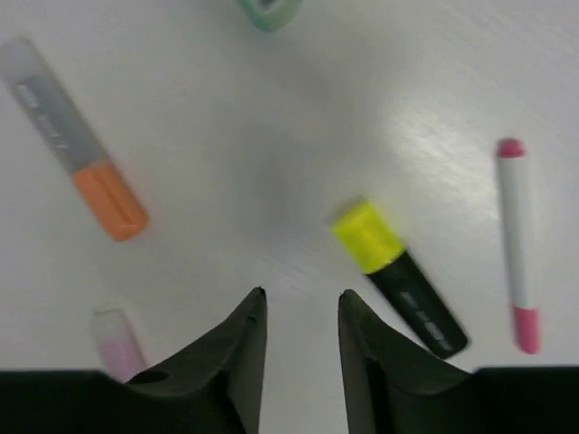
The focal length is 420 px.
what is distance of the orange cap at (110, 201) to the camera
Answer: Approx. 23.8 cm.
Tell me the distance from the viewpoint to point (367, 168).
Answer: Approx. 22.4 cm.
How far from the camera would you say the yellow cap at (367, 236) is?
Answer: Approx. 21.9 cm.
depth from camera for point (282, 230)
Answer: Approx. 24.1 cm.
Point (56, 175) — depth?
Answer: Approx. 25.3 cm.
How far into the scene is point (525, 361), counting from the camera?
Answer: Approx. 23.7 cm.
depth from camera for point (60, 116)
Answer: Approx. 23.4 cm.
